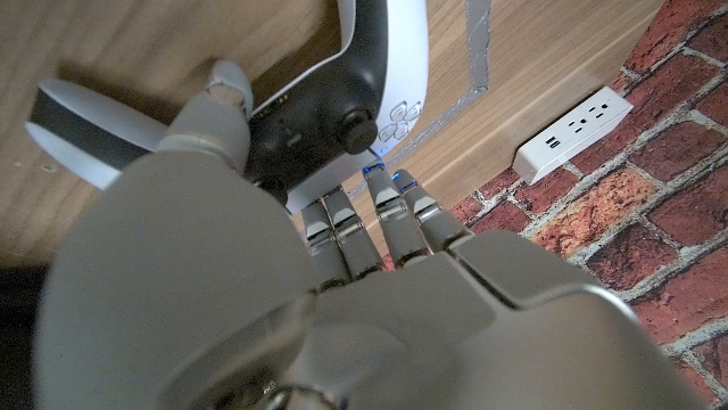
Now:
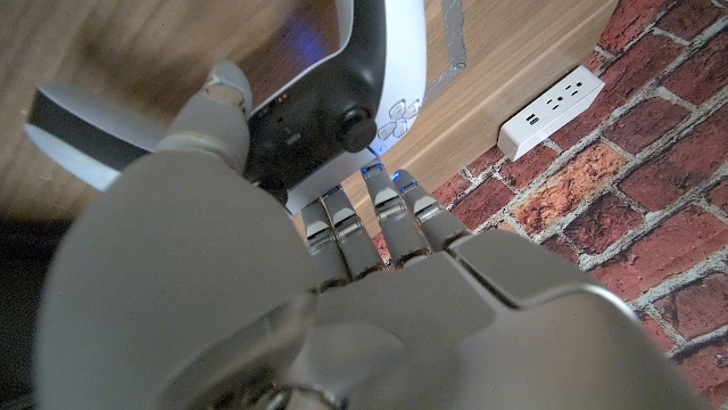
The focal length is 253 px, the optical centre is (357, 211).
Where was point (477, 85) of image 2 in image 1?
[497, 109]
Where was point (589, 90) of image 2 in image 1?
[616, 113]
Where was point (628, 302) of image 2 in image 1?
[662, 345]
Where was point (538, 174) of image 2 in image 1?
[557, 200]
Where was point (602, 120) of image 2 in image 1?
[627, 143]
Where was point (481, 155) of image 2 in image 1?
[495, 177]
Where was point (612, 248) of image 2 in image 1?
[642, 285]
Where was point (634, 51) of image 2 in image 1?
[662, 72]
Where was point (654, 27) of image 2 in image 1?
[684, 47]
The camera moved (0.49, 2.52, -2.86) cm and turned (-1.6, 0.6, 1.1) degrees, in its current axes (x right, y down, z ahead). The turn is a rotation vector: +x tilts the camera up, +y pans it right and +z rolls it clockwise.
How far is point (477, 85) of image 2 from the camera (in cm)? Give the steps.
In image 1: (497, 109)
Lens distortion: small, but non-square pixels can throw off triangulation
Estimated depth ≈ 31.3 cm
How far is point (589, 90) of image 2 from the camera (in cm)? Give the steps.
In image 1: (616, 113)
Lens distortion: small, but non-square pixels can throw off triangulation
Estimated depth ≈ 38.5 cm
